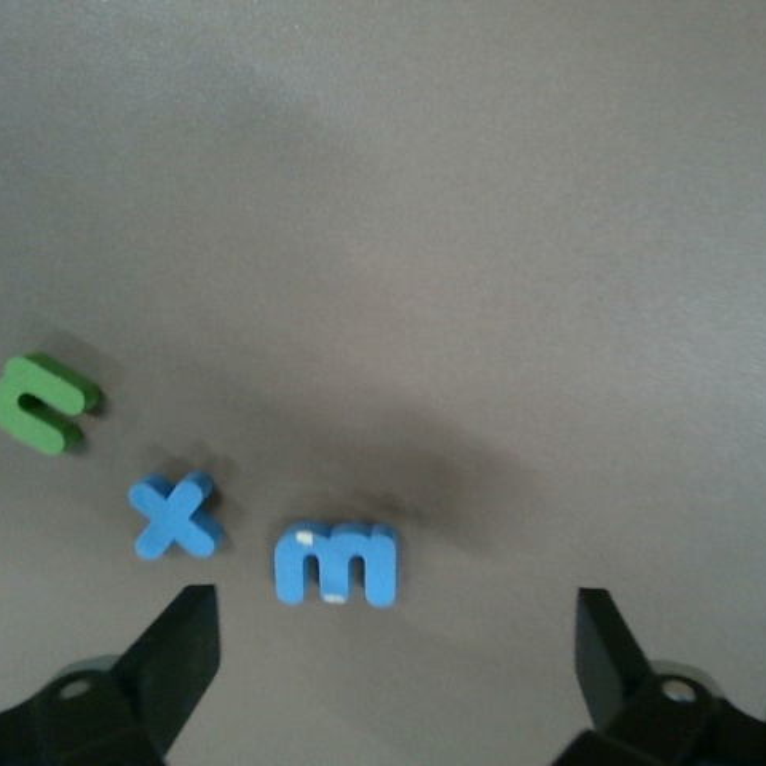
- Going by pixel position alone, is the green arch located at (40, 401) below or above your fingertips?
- above
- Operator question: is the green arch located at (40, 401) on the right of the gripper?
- no
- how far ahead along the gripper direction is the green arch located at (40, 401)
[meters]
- 0.023 meters
